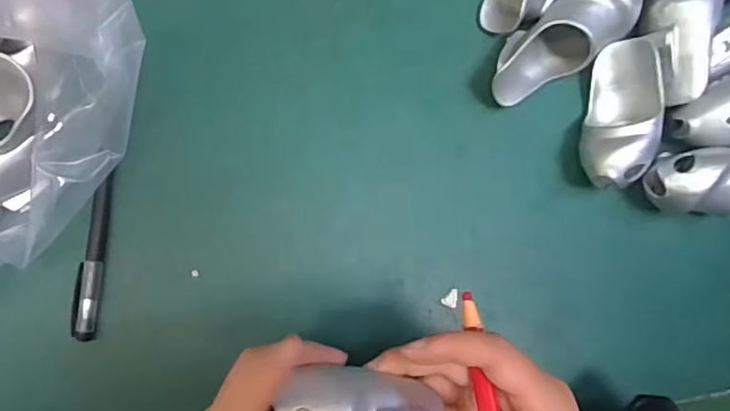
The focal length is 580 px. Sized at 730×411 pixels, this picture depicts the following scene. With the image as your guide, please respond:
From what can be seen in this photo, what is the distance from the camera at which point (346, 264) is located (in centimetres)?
33.6

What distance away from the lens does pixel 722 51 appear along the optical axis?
0.35 meters

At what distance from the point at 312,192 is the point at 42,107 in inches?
5.85

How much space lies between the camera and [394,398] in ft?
0.77

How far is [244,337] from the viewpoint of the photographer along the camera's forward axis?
0.32 metres

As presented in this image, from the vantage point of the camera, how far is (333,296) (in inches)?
13.14

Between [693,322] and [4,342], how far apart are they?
1.309ft

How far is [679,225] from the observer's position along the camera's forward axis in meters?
0.36

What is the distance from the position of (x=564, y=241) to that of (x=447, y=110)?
102 millimetres

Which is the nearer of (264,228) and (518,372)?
(518,372)

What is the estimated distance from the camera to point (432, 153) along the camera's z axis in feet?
1.14

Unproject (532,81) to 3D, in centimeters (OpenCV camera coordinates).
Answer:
(9.4, -7.0, 35.5)

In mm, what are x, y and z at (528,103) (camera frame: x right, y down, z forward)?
(93, -58, 359)

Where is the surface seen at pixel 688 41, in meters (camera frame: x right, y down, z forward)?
(0.170, -0.086, 0.345)

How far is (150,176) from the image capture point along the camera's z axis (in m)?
0.32

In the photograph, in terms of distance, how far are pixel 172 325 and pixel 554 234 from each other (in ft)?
0.74

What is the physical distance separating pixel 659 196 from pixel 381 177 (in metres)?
0.15

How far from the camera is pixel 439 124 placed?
0.35 m

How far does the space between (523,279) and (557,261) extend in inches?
0.92

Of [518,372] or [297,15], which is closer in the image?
[518,372]
